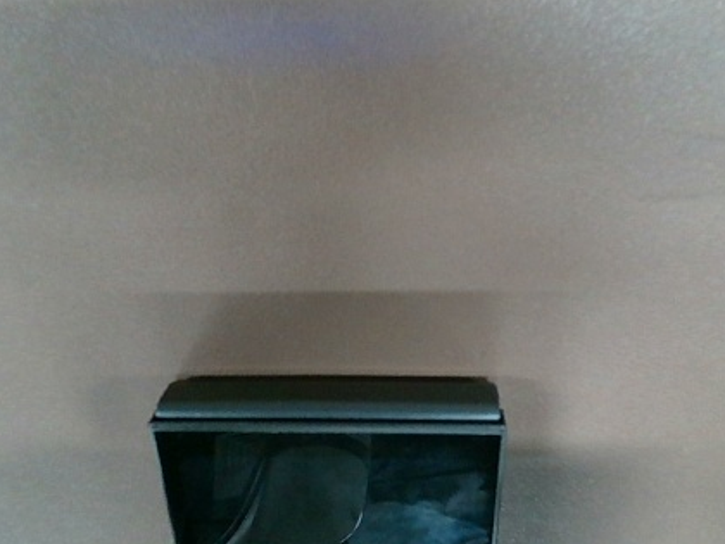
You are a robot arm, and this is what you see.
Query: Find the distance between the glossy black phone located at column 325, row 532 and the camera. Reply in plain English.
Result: Looking through the camera, the glossy black phone located at column 325, row 532 is about 14.3 cm away.
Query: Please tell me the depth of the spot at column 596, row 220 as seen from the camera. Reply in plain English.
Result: The camera sees the spot at column 596, row 220 at a depth of 13.0 cm.
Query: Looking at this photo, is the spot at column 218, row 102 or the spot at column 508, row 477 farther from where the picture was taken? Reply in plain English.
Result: Of the two, the spot at column 218, row 102 and the spot at column 508, row 477, the farther is the spot at column 508, row 477.
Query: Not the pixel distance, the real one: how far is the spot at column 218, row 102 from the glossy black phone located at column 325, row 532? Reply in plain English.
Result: Measured point to point, the spot at column 218, row 102 and the glossy black phone located at column 325, row 532 are 9.2 cm apart.
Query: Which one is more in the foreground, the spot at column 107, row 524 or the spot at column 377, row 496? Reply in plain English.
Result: Between the spot at column 107, row 524 and the spot at column 377, row 496, the one closer to the camera is the spot at column 377, row 496.
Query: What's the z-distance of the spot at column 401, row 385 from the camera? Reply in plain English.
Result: The spot at column 401, row 385 is at a depth of 14.2 cm.
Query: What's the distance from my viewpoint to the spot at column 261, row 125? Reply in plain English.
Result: The spot at column 261, row 125 sits 12.7 cm from the camera.
